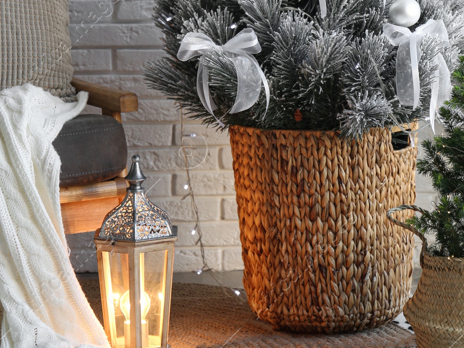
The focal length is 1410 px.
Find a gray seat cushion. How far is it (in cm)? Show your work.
Position in the image: (90, 149)
Edges: (59, 183), (118, 121)
Size in pixels = √((118 − 59)² + (183 − 121)²) = 86 px
Physical size ≈ 18.2 cm
Depth = focal length × physical size / size in pixels = 1410 × 18.2 / 86 = 298.4 cm
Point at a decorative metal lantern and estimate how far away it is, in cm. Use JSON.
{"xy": [137, 276], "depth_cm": 285.9}
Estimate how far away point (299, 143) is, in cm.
299.0
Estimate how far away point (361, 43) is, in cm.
292.7
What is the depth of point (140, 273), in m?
2.86
